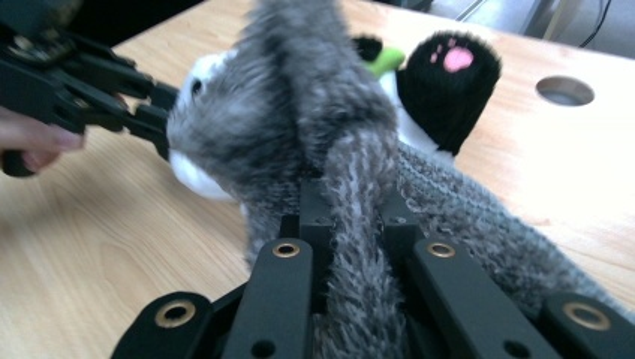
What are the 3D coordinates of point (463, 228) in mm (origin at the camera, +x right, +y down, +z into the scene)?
(41, 13, 91)

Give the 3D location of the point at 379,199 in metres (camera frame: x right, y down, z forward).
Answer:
(0.017, 0.005, 0.086)

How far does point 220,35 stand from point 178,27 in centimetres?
8.7

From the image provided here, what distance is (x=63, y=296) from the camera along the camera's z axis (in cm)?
24.1

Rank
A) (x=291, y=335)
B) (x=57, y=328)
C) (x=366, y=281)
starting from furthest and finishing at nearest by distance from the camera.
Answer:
(x=57, y=328), (x=366, y=281), (x=291, y=335)

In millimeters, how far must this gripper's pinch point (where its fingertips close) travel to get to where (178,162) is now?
166

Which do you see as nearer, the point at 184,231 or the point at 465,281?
the point at 465,281

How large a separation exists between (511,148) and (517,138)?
0.053 ft

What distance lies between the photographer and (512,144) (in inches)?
11.15

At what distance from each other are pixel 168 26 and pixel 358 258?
0.57 meters

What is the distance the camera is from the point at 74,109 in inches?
7.44

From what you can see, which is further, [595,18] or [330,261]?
[595,18]

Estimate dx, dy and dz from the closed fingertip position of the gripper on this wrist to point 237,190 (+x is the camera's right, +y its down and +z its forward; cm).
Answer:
(-3.6, -0.5, 0.1)

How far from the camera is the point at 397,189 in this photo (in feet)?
0.31

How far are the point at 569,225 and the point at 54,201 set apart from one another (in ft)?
1.43

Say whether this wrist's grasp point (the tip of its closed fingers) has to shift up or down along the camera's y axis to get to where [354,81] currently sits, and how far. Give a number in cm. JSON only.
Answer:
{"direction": "up", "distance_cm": 3.4}

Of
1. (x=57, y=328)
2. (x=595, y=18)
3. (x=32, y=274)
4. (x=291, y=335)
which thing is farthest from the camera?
(x=595, y=18)

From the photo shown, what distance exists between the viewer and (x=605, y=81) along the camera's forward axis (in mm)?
322

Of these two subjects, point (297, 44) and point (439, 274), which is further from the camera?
point (297, 44)

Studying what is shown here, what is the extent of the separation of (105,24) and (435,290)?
2.345 ft

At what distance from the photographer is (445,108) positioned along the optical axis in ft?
0.53

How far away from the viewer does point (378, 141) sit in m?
0.09

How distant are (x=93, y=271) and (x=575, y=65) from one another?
0.50 metres

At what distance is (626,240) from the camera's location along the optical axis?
22.0 cm

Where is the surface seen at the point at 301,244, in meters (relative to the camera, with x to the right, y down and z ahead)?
(-0.003, 0.015, 0.074)

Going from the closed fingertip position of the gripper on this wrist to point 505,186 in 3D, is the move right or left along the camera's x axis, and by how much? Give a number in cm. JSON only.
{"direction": "right", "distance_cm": 14.2}

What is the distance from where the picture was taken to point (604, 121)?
0.29 meters
